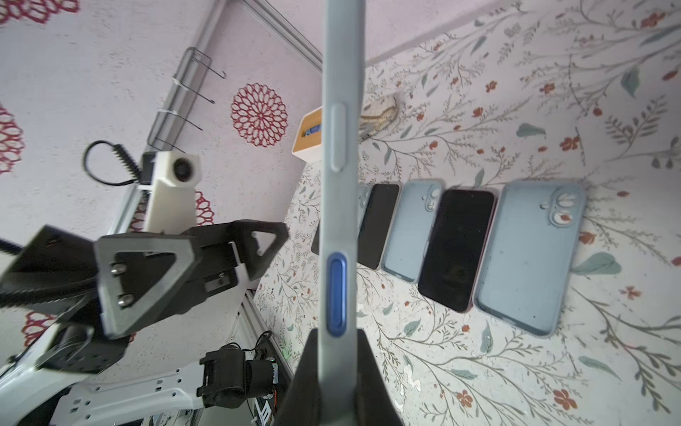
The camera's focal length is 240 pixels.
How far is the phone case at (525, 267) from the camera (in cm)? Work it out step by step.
True size ≈ 15.0 cm
Edges: (512, 324), (545, 182)
Size in pixels = sqrt((545 - 512)^2 + (324 - 182)^2) = 146 px
Distance = focal length * true size / size in pixels = 240 * 15.0 / 146 = 24.7 cm
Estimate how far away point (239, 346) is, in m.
0.689
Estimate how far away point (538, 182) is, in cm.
27.0
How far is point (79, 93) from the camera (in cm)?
50.4
